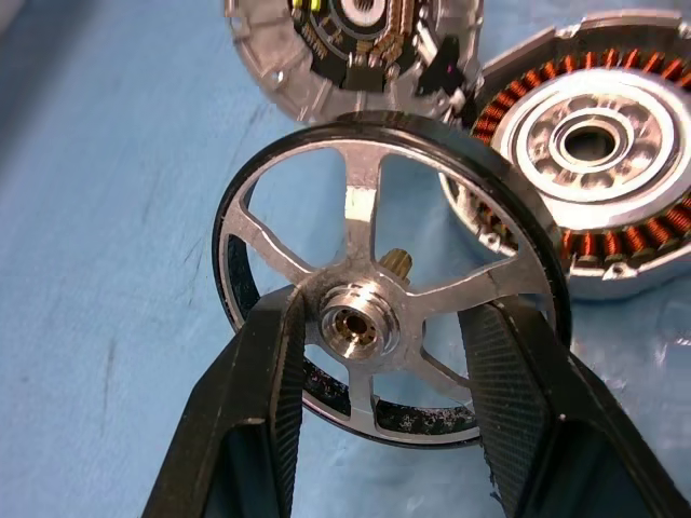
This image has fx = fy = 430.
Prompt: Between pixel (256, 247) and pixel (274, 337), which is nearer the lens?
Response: pixel (274, 337)

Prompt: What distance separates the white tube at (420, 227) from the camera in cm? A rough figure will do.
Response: no white tube in view

